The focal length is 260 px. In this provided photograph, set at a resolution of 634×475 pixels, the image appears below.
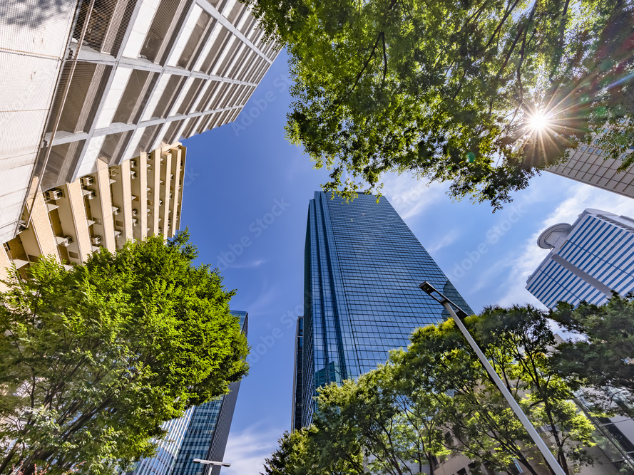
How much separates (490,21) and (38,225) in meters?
18.0

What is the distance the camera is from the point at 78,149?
35.4 feet

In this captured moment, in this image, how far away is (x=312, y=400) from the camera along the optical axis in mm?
58807

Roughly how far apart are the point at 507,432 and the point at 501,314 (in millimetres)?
4981

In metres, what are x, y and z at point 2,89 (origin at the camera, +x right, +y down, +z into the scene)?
(-7.51, -3.54, 6.06)

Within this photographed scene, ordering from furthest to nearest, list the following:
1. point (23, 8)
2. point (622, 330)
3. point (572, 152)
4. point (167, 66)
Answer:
1. point (572, 152)
2. point (167, 66)
3. point (622, 330)
4. point (23, 8)

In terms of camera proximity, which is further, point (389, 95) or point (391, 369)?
point (391, 369)

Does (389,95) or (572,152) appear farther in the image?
(572,152)

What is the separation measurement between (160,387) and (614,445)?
22765mm

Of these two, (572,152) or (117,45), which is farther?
(572,152)

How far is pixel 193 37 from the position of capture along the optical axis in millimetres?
14785

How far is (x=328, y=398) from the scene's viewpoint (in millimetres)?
15417

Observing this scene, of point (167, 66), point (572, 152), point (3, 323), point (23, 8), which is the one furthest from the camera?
point (572, 152)

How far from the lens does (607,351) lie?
30.2ft

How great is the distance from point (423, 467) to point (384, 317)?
3391 cm

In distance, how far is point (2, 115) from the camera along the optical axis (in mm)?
6335

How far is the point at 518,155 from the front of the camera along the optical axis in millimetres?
7870

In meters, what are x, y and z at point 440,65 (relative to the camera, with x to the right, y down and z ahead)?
(3.40, -4.75, 7.16)

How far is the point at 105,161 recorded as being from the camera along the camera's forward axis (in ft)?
44.7

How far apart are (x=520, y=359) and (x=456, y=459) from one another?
13312 millimetres

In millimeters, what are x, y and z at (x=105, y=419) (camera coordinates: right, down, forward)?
(-5862, 5053, 7081)

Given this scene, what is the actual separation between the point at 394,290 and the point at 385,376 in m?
51.2

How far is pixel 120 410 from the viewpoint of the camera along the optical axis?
7.48m
